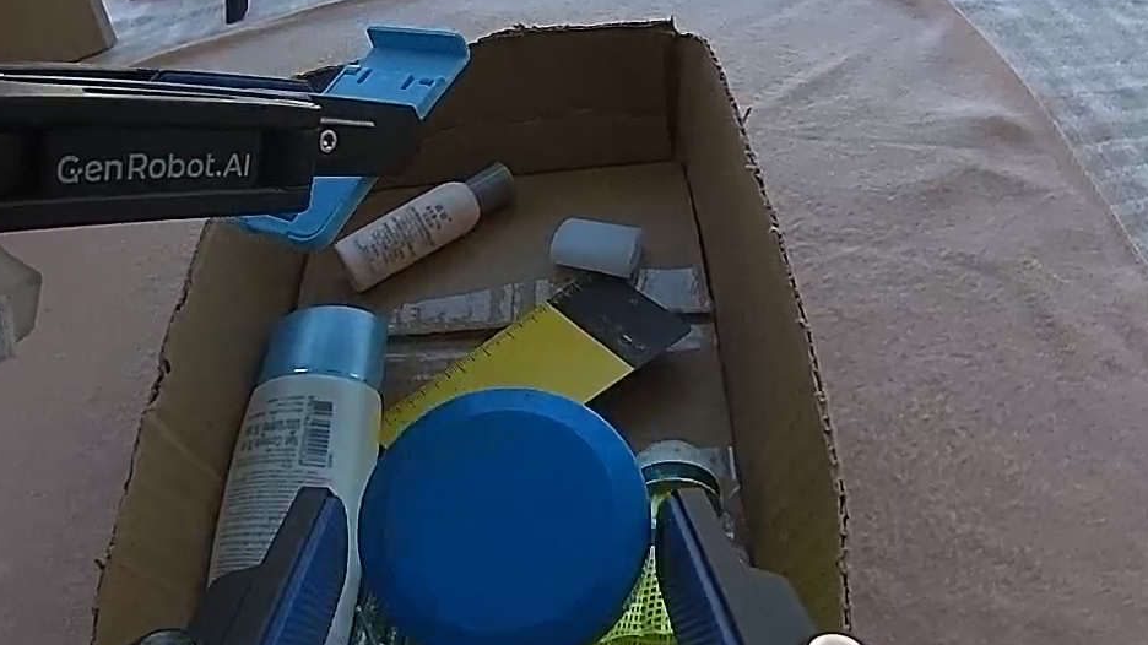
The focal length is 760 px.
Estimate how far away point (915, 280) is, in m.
0.250
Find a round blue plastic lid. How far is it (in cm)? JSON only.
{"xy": [504, 527], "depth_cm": 10.7}
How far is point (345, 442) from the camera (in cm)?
21.6
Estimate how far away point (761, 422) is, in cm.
19.9
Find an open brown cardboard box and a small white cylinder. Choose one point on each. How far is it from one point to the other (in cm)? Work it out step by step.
Open brown cardboard box: pixel (753, 245), depth ≈ 20.8 cm
Small white cylinder: pixel (596, 248), depth ≈ 25.7 cm
Difference in the image plane ≈ 4.0 cm
Depth difference = 25.7 − 20.8 = 4.9 cm
Distance = √(difference in the image plane² + depth difference²) = √(4.0² + 4.9²) = 6.3 cm
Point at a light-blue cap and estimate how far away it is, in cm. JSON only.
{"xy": [328, 345], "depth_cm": 23.7}
